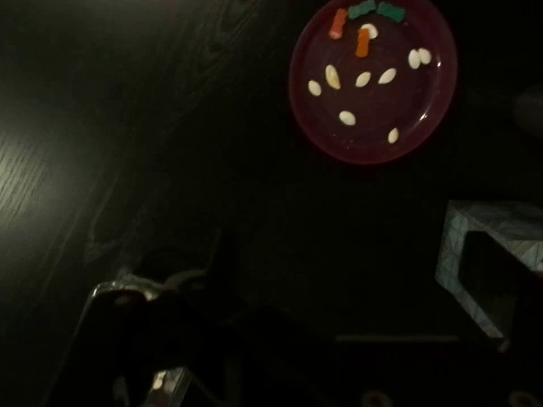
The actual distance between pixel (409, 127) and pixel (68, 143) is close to 39.8 cm.
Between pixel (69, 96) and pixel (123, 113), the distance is 6.0 cm.
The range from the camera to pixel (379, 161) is 48.6 cm.
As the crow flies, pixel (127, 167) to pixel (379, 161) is 29.6 cm.
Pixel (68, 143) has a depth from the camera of 48.0 cm.
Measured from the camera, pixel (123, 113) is 47.3 cm away.
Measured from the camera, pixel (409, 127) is 48.9 cm away.
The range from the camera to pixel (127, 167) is 49.1 cm.
